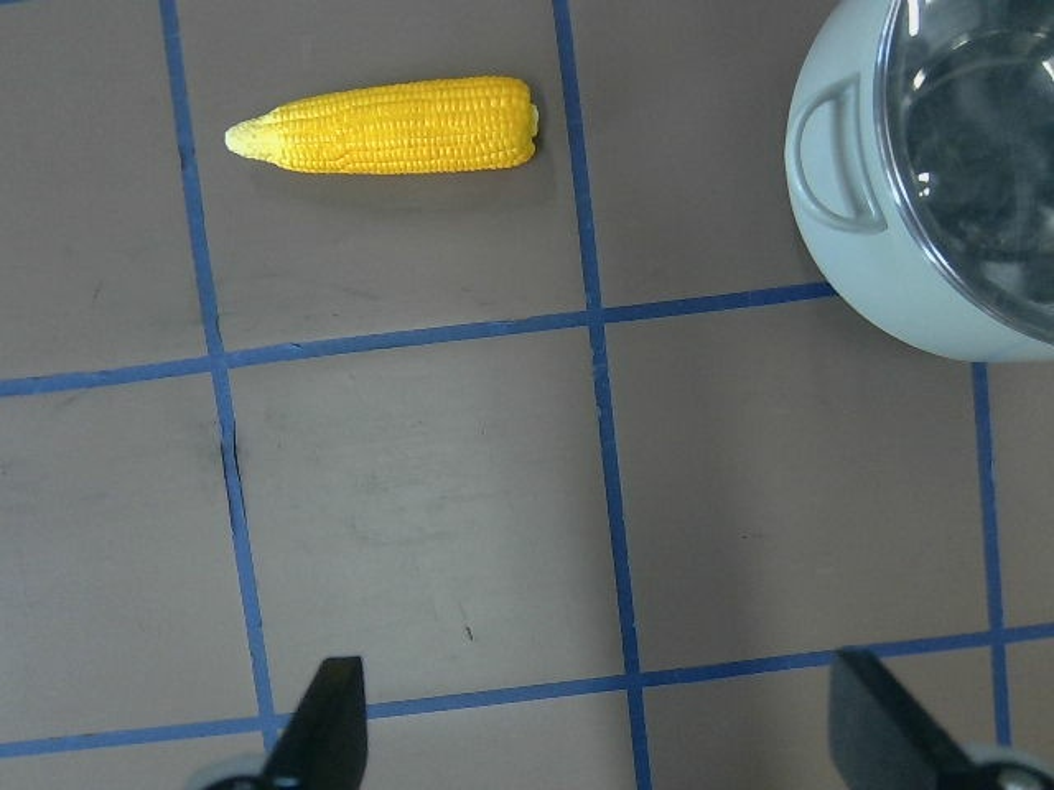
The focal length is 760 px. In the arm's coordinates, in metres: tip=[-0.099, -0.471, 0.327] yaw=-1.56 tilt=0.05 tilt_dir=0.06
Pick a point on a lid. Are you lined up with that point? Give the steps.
Lid: pixel (964, 78)
Spot straight below the gripper: (553, 458)
Error right in the image ≈ 0.235 m
Error up in the image ≈ 0.220 m
Image right, in the arm's axes = (cos(yaw), sin(yaw)) = (cos(-1.56), sin(-1.56)) = (0.011, -1.000)
Image up, in the arm's axes = (-sin(yaw), cos(yaw)) = (1.000, 0.011)
Move = error right × image right + error up × image up = 0.235 × (0.011, -1.000) + 0.220 × (1.000, 0.011) = (0.223, -0.233) m
New position = tip + move = (-0.099, -0.471) + (0.223, -0.233) = (0.124, -0.704) m
Distance to move = √(0.223² + (-0.233)²) = 0.323 m
Lined up (within 0.02 m)? 0.323 ≥ 0.02, so no
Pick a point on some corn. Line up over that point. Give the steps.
Corn: pixel (463, 124)
Spot straight below the gripper: (553, 458)
Error right in the image ≈ -0.049 m
Error up in the image ≈ 0.198 m
Image right, in the arm's axes = (cos(yaw), sin(yaw)) = (cos(-1.56), sin(-1.56)) = (0.011, -1.000)
Image up, in the arm's axes = (-sin(yaw), cos(yaw)) = (1.000, 0.011)
Move = error right × image right + error up × image up = -0.049 × (0.011, -1.000) + 0.198 × (1.000, 0.011) = (0.197, 0.051) m
New position = tip + move = (-0.099, -0.471) + (0.197, 0.051) = (0.098, -0.420) m
Distance to move = √(0.197² + 0.051²) = 0.203 m
Already lined up (within 0.02 m)? 0.203 ≥ 0.02, so no
